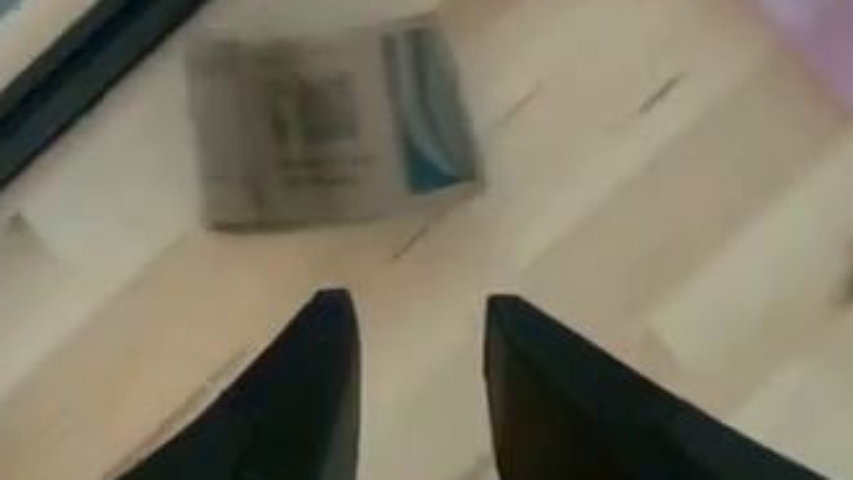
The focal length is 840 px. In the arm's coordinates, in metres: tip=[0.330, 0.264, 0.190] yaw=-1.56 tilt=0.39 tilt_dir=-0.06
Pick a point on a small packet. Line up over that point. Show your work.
Small packet: at (328, 127)
Where the gripper would land: (374, 271)
Offset right in the image ≈ -0.016 m
Offset up in the image ≈ 0.047 m
Image right, in the arm's axes = (cos(yaw), sin(yaw)) = (cos(-1.56), sin(-1.56)) = (0.011, -1.000)
Image up, in the arm's axes = (-sin(yaw), cos(yaw)) = (1.000, 0.011)
Move = offset right × image right + offset up × image up = -0.016 × (0.011, -1.000) + 0.047 × (1.000, 0.011) = (0.047, 0.017) m
New position = tip + move = (0.330, 0.264) + (0.047, 0.017) = (0.377, 0.281) m
Length of the move = √(0.047² + 0.017²) = 0.050 m
Lined up before moving (within 0.02 m)? 0.050 ≥ 0.02, so no
